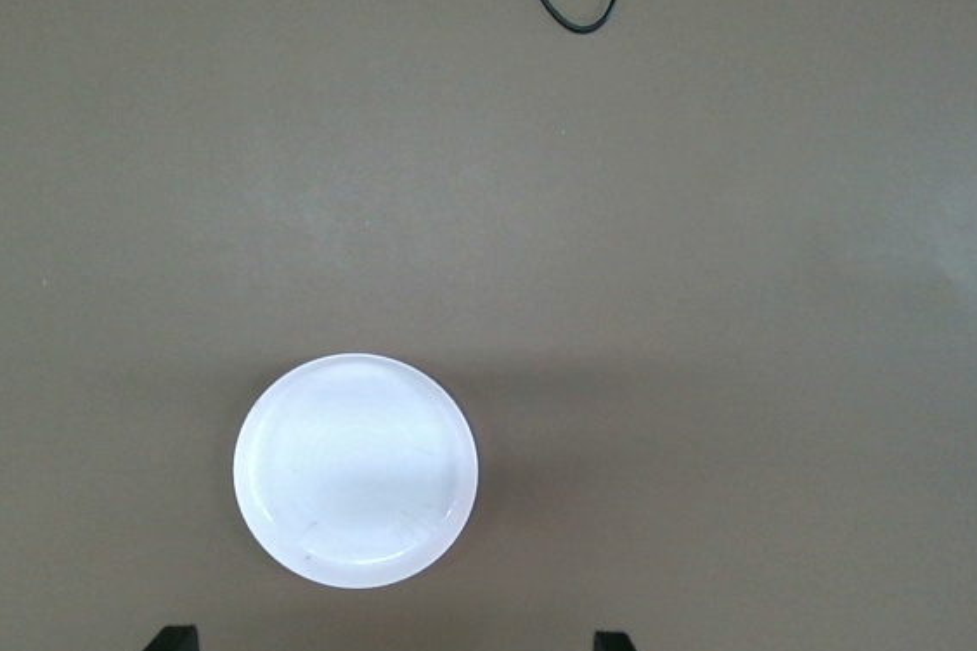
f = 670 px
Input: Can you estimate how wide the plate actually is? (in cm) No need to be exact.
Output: About 18 cm
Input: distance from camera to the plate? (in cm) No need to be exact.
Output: About 52 cm
